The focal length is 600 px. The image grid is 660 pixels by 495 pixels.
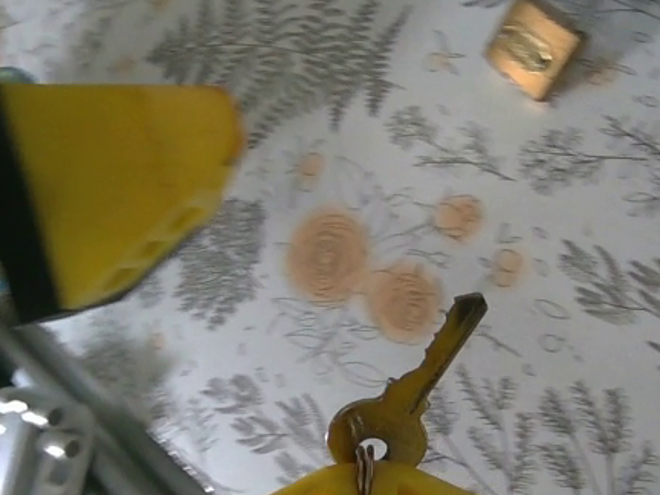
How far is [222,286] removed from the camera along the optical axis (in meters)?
0.276

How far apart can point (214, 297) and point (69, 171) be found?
0.468 feet

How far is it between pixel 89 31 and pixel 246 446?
0.270 m

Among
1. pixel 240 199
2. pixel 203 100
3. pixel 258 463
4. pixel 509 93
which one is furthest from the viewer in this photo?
pixel 240 199

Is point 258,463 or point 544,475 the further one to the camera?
point 258,463

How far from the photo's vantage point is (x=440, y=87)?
0.237 meters

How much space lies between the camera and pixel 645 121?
0.194 meters

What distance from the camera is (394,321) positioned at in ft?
0.746

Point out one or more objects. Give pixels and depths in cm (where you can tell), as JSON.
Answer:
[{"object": "key", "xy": [416, 378]}, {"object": "padlock", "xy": [535, 43], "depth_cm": 20.0}]

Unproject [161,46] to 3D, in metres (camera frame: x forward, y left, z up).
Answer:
(0.332, 0.092, 0.109)

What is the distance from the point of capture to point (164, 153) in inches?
5.39

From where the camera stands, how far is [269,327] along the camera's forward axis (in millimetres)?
257

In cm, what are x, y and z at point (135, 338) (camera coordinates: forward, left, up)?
(29.9, 9.7, -4.5)

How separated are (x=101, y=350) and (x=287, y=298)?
0.386 ft

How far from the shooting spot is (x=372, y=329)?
0.232 metres

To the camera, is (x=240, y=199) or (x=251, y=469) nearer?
(x=251, y=469)

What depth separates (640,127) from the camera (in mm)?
194

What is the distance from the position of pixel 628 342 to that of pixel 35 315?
0.170 m
